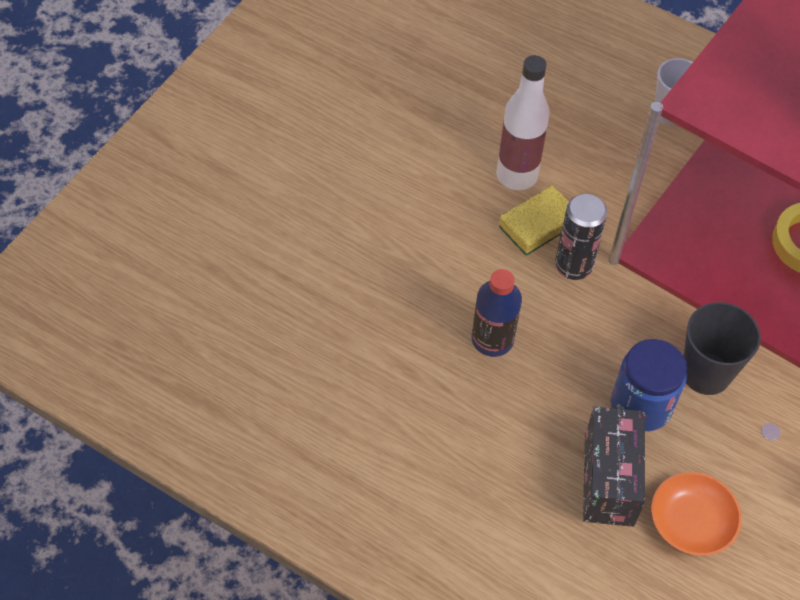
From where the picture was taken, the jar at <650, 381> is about 168 centimeters away.
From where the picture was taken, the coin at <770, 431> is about 177 centimeters away.
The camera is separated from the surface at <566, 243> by 182 centimeters.
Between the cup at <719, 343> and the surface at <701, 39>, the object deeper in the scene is the surface at <701, 39>.
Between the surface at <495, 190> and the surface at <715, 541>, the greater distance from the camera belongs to the surface at <495, 190>.
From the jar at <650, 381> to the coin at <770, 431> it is 20 centimeters.
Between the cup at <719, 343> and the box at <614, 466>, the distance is 26 centimeters.
